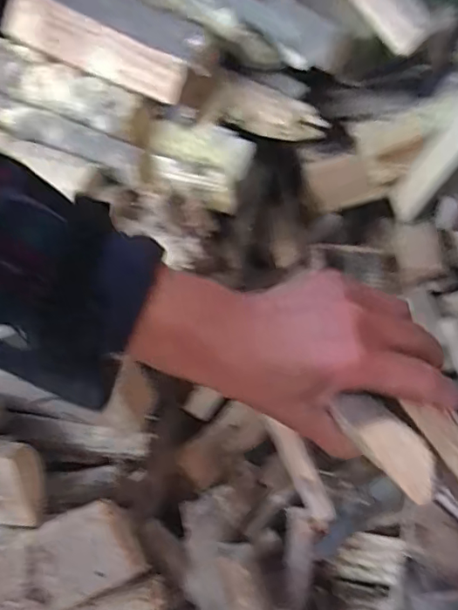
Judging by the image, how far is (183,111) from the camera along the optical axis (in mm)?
543

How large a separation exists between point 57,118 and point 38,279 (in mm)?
338

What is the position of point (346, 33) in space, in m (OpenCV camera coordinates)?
(0.106, -0.238, 0.501)

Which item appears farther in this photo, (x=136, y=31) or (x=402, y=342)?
(x=136, y=31)

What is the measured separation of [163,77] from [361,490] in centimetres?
41.8

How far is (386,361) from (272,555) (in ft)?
1.129

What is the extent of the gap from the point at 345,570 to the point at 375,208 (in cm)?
39.8

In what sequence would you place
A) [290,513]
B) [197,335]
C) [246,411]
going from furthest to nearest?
[246,411] → [290,513] → [197,335]

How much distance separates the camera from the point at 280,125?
1.837 feet

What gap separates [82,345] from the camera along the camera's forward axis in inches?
10.77

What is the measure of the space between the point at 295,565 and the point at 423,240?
35.1 cm

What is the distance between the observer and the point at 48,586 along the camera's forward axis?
365 millimetres

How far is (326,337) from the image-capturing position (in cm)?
25.2

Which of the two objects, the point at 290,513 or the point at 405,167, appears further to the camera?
the point at 405,167

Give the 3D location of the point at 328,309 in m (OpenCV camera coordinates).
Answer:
(0.049, 0.003, 0.256)

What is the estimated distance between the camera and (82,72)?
1.779ft

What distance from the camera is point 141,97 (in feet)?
1.730

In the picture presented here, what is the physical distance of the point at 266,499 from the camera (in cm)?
48.8

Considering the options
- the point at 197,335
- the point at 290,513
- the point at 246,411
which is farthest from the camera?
the point at 246,411

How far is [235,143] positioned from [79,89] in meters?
0.157

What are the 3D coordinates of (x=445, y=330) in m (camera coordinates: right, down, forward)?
(0.218, 0.027, 0.520)

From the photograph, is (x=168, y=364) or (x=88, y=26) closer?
(x=168, y=364)

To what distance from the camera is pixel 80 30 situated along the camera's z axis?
1.768ft
